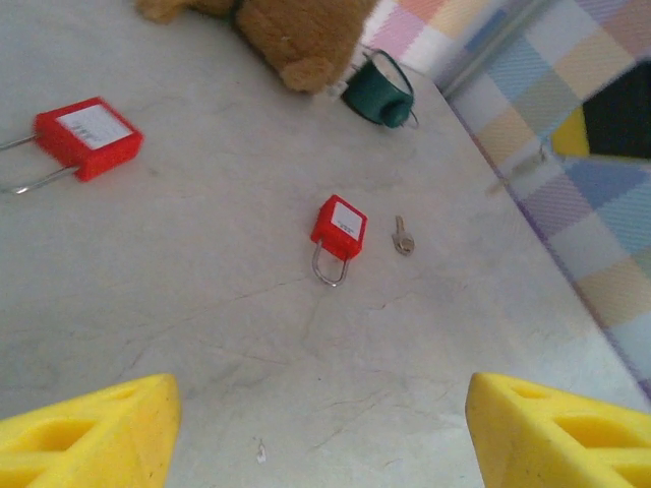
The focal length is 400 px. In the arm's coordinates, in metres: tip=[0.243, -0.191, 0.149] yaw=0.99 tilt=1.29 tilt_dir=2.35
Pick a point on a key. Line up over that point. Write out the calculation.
Key: pixel (404, 237)
Spot straight below the gripper: below the picture
Gap right in the picture ≈ 0.180 m
Gap up in the picture ≈ 0.244 m
Picture right, in the arm's axes = (cos(yaw), sin(yaw)) = (cos(0.99), sin(0.99)) = (0.549, 0.836)
Picture up, in the arm's axes = (-sin(yaw), cos(yaw)) = (-0.836, 0.549)
Move = gap right × picture right + gap up × picture up = 0.180 × (0.549, 0.836) + 0.244 × (-0.836, 0.549) = (-0.105, 0.284) m
Target = tip + move = (0.243, -0.191) + (-0.105, 0.284) = (0.138, 0.093) m
Distance to move = √((-0.105)² + 0.284²) = 0.303 m
Lined up to begin with (within 0.02 m)? 0.303 ≥ 0.02, so no
